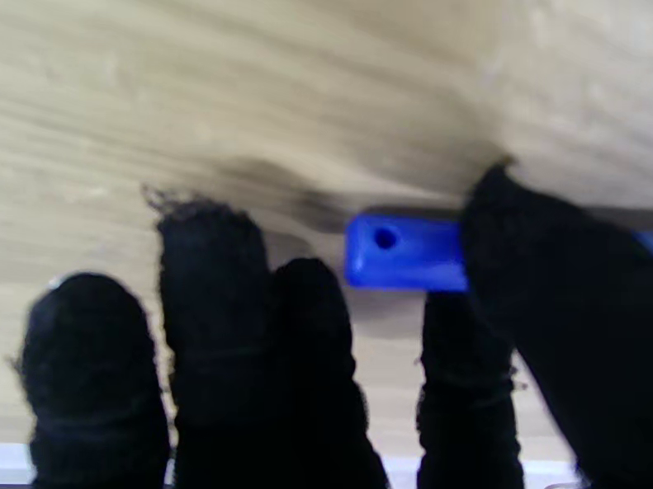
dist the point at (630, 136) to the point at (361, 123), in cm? About 4.5 cm
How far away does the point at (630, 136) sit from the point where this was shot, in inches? About 2.8 in
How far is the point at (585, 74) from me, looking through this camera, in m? About 0.063 m
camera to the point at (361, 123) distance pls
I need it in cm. About 7.2 cm
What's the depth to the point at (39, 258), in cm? About 10.8 cm
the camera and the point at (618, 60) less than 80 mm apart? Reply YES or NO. YES
